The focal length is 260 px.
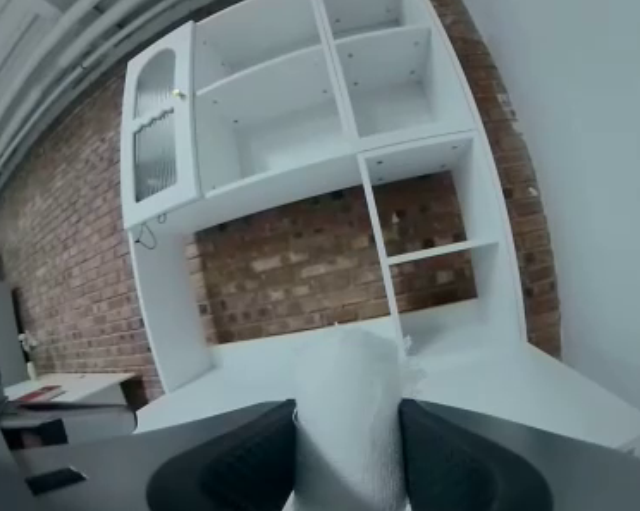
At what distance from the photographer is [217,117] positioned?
765 mm

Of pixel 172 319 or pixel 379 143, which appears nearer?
pixel 379 143

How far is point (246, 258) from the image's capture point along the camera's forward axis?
0.94 m

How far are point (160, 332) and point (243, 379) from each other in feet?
0.94

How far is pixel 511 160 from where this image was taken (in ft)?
2.40

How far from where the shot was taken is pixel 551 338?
68.7cm

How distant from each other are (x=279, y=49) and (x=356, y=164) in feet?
2.08

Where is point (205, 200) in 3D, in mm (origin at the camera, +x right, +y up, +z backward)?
(-299, 144, -661)

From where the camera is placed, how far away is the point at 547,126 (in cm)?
57.1

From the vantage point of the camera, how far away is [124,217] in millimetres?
695

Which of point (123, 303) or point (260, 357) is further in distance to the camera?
point (123, 303)

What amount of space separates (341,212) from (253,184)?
325 millimetres

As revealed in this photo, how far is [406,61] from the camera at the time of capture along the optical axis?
643 mm

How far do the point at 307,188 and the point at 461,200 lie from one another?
44.6 centimetres

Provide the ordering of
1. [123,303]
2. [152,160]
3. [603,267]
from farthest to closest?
[123,303]
[152,160]
[603,267]

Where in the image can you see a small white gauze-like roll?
[350, 425]

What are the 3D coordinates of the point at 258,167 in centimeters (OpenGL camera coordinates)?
(-20.8, 29.3, -85.8)

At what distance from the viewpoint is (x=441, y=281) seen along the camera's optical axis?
0.78 meters
